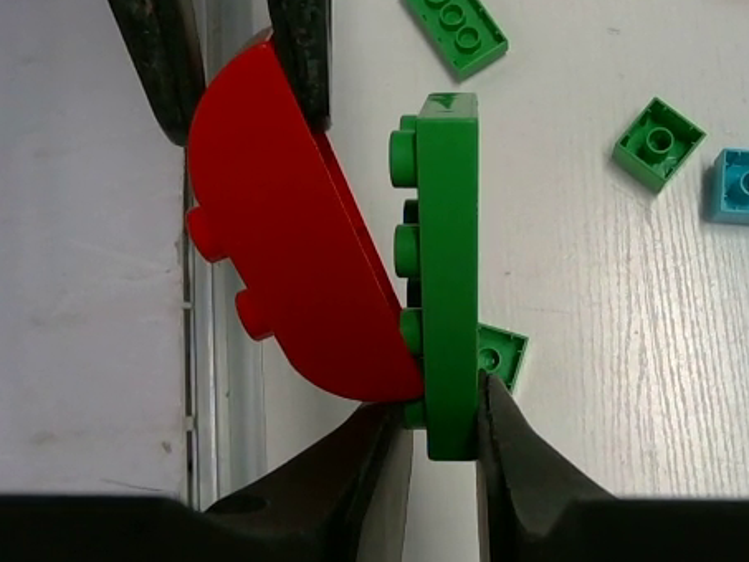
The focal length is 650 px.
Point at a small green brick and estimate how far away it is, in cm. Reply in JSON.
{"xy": [655, 147], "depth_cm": 33.0}
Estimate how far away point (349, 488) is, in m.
0.082
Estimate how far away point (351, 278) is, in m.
0.105
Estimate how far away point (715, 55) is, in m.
0.341
